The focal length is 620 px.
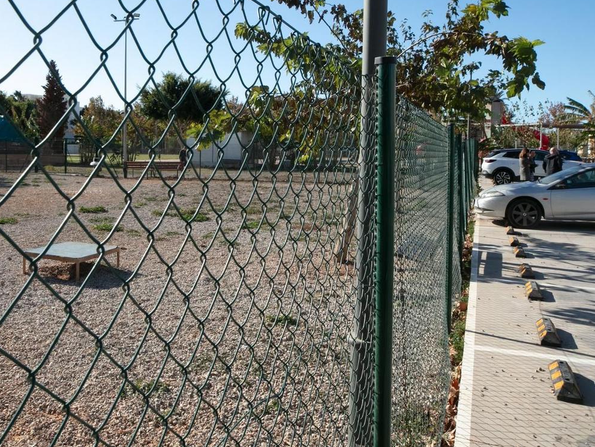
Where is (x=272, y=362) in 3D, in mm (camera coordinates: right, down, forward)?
(-225, 1147, 5305)

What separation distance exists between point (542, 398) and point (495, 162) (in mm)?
22001

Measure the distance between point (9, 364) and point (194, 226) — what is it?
721cm

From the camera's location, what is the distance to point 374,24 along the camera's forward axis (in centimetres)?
284

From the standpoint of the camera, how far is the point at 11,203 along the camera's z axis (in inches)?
658

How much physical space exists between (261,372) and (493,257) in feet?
25.6

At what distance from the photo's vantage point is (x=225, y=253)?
9.65m

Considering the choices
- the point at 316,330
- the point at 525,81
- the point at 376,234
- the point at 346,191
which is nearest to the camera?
the point at 376,234

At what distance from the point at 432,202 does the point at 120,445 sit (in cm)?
311

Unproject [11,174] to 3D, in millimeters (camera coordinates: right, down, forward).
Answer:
(-10279, -1743, 21109)

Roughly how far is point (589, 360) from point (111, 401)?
3640 millimetres

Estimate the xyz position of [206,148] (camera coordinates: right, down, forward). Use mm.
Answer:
(-286, -235, 1880)

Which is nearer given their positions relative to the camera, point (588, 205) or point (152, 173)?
point (152, 173)

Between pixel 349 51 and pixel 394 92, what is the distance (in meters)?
6.35

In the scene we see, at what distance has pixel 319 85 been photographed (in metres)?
2.31

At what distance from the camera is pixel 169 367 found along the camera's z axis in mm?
5123

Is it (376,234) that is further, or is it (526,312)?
(526,312)

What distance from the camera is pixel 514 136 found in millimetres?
43017

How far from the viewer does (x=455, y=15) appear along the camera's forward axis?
8937 millimetres

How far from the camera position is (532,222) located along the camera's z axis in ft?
42.8

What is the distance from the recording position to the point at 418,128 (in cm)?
406

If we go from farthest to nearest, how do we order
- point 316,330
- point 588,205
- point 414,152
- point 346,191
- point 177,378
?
point 588,205
point 316,330
point 177,378
point 414,152
point 346,191

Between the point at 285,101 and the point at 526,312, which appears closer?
the point at 285,101
